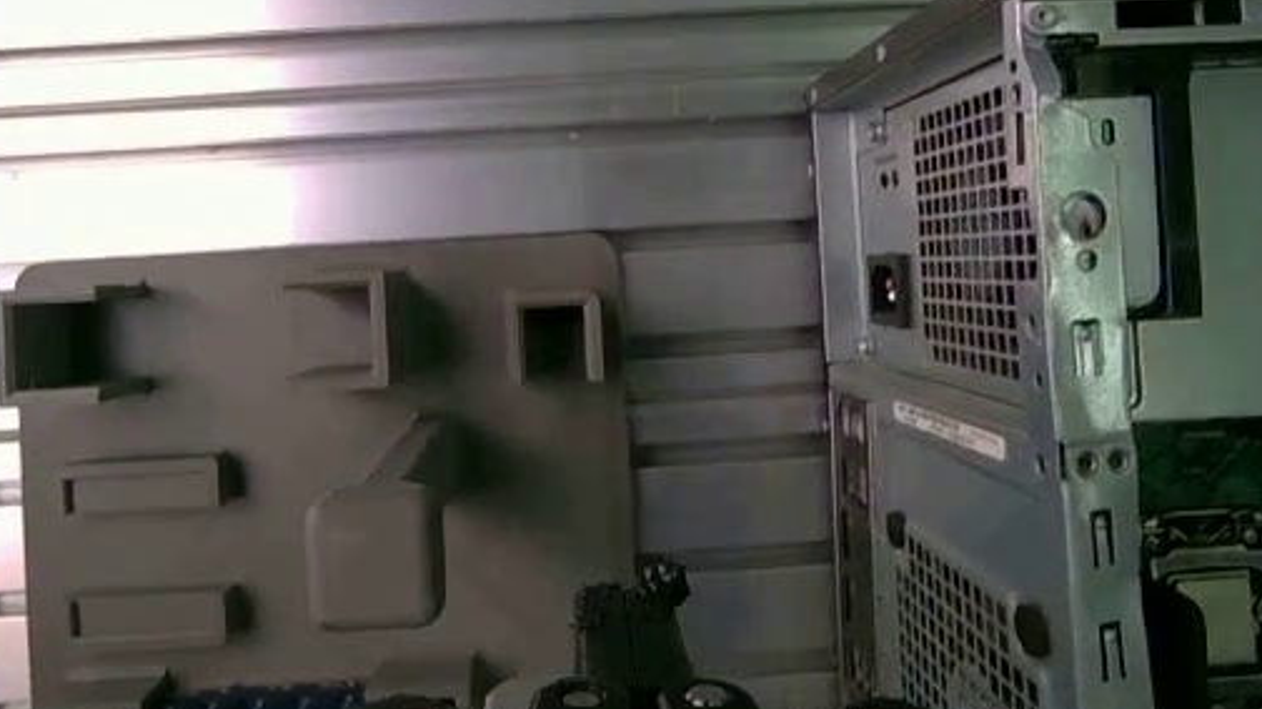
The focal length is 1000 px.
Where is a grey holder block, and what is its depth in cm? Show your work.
Location: (374, 537)
Endpoints: (306, 524), (441, 524)
Size in pixels = 441 − 306 = 135 px
Physical size ≈ 3.0 cm
Depth = focal length × physical size / size in pixels = 1000 × 3.0 / 135 = 22.2 cm
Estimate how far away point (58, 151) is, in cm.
36.5
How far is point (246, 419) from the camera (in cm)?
35.5
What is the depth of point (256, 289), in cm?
35.7
